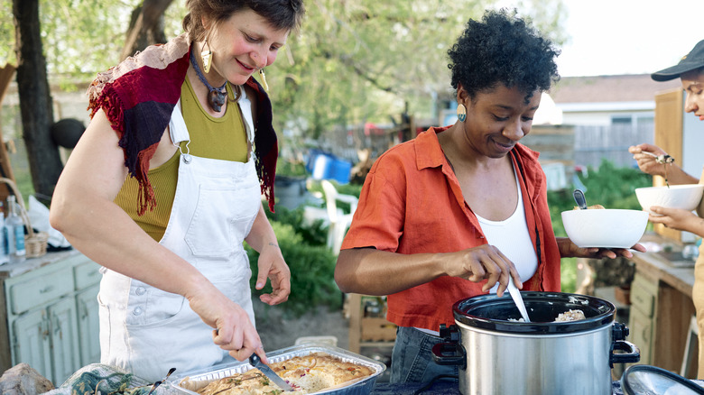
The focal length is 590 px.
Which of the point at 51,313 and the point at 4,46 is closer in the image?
the point at 51,313

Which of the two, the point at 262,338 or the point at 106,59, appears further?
the point at 106,59

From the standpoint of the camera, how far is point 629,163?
17.3m

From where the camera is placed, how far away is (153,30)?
539 centimetres

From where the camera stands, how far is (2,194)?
4.03 meters

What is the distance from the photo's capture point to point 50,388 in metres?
1.48

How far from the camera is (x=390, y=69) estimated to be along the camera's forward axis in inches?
484

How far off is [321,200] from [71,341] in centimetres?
684

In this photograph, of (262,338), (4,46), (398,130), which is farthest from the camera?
(398,130)

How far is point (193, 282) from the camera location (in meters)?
1.27

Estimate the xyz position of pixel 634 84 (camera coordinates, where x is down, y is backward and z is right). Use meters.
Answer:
(-4.98, -25.97, 12.45)

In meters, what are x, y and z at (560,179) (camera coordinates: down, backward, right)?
(-0.33, -10.38, 3.66)

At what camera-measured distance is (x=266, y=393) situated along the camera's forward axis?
1.33m

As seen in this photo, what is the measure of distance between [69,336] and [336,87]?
28.4ft

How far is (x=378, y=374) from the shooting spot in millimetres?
1411

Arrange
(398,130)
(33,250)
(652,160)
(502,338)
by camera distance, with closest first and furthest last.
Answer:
1. (502,338)
2. (652,160)
3. (33,250)
4. (398,130)

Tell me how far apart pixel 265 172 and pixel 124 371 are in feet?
2.57

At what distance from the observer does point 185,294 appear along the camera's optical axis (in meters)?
1.28

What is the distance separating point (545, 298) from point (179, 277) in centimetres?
89

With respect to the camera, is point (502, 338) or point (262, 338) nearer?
point (502, 338)

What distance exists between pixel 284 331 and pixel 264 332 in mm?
195

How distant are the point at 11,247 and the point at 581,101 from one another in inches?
1001

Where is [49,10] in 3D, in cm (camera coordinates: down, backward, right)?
(-212, -669, -343)
